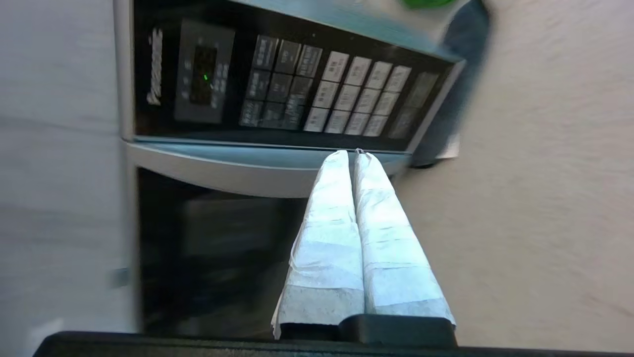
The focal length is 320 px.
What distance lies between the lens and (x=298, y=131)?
0.242 m

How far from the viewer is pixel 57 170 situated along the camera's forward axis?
644mm

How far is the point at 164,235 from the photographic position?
0.275 metres

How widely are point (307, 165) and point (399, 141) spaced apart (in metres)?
0.112

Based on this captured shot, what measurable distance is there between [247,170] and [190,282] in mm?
181

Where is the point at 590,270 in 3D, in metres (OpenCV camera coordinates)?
(0.191, 0.064, 0.222)

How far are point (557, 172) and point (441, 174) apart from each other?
10.3 cm

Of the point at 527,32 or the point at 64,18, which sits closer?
the point at 527,32

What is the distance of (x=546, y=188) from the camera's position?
0.243 m

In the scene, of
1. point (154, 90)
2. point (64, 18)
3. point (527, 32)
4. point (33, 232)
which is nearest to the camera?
point (154, 90)

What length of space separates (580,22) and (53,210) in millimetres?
935

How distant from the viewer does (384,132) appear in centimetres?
29.6

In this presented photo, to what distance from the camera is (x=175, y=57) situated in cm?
17.7

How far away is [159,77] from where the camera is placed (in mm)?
180

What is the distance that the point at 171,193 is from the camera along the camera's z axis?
0.247 meters

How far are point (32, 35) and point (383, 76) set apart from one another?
1.810 ft

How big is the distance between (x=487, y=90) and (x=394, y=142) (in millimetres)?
91

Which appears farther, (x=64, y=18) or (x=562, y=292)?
(x=64, y=18)

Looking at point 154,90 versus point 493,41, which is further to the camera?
point 493,41

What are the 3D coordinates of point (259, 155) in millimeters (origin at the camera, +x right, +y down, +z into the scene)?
(-42, -16, 228)

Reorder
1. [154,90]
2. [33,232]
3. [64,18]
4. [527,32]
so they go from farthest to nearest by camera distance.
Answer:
[33,232] > [64,18] > [527,32] > [154,90]

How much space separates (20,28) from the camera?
471 millimetres

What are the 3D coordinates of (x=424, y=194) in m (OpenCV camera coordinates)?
(0.113, 0.017, 0.342)
